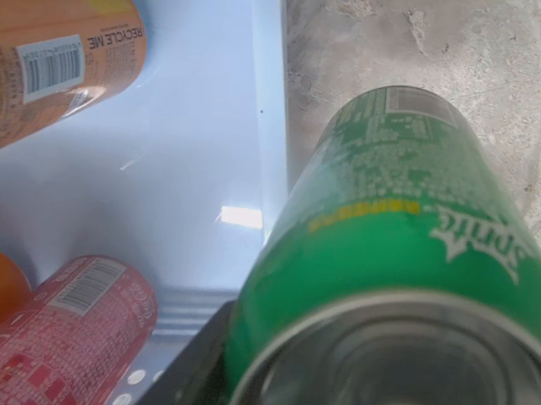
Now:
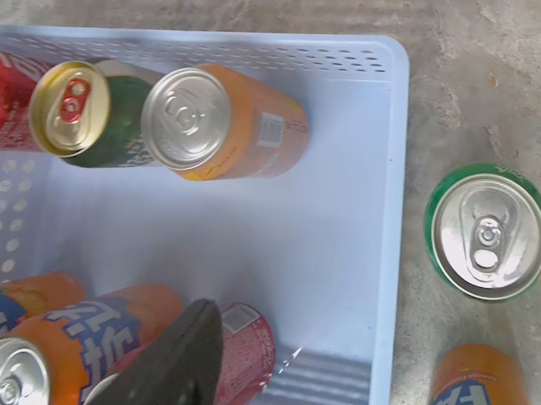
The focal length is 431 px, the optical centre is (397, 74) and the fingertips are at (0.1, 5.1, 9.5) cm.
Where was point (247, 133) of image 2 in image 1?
out of view
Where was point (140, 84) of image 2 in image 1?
out of view
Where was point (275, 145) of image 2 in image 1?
[73, 84]
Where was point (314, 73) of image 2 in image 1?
out of view
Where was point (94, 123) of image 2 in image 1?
out of view
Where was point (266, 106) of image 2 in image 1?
[26, 32]
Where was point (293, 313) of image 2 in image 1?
[172, 255]
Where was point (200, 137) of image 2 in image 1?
out of view
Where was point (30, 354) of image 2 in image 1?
out of view
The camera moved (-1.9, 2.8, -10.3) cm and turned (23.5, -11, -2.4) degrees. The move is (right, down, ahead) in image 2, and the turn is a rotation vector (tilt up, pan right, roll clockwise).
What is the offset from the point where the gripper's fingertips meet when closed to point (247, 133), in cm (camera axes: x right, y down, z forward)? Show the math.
Same point in image 1: out of view, so can't triangulate
Depth by eye ≈ 25.1 cm
Right of the camera ≈ -8.7 cm
Down from the camera ≈ 3.2 cm
Offset = (right, down, depth) - fingertips = (-8.7, 3.2, 25.1) - (0.1, 5.1, 9.5) = (-8.8, -1.9, 15.6) cm
Between the fingers? no
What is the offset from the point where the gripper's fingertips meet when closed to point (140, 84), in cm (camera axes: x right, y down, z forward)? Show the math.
Same point in image 1: out of view, so can't triangulate
Depth by eye ≈ 27.8 cm
Right of the camera ≈ -16.5 cm
Down from the camera ≈ 0.5 cm
Offset = (right, down, depth) - fingertips = (-16.5, 0.5, 27.8) - (0.1, 5.1, 9.5) = (-16.6, -4.6, 18.3) cm
Between the fingers? no
